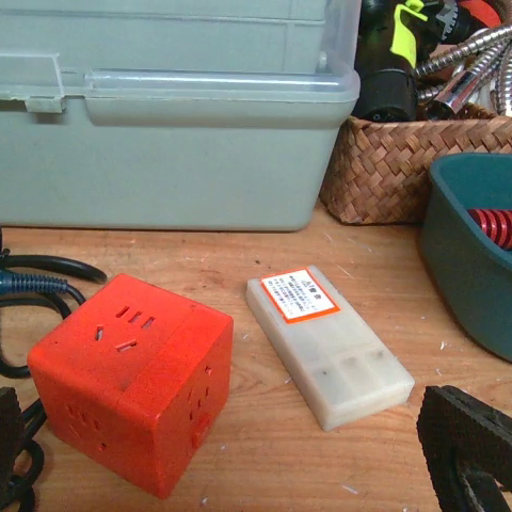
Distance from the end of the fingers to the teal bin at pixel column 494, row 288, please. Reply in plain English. 7.3 in.
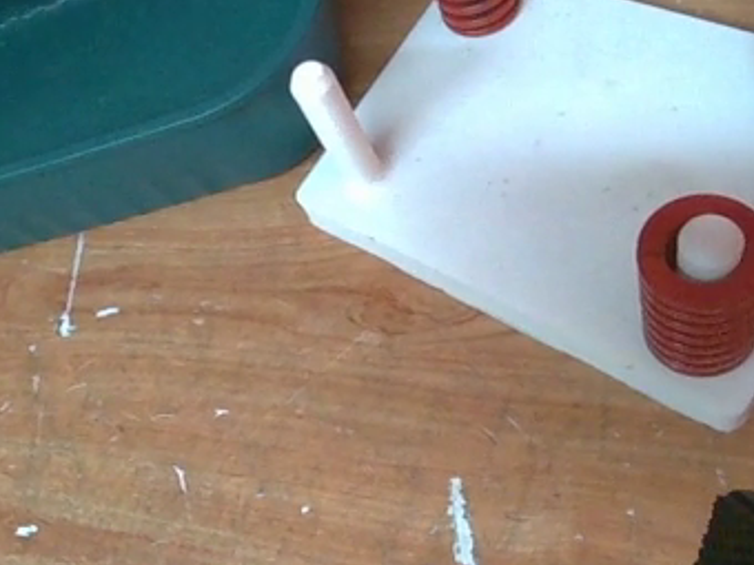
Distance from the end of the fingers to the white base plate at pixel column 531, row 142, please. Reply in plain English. 8.6 in.
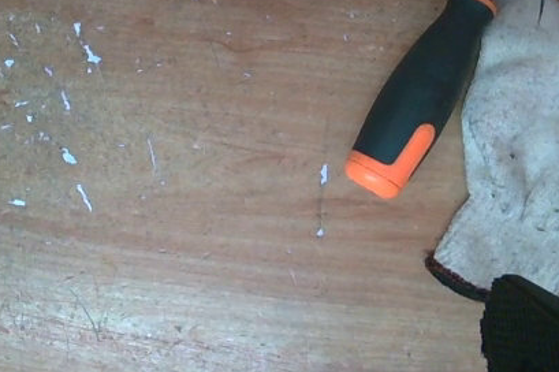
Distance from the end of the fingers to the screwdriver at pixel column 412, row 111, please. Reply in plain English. 8.0 in.
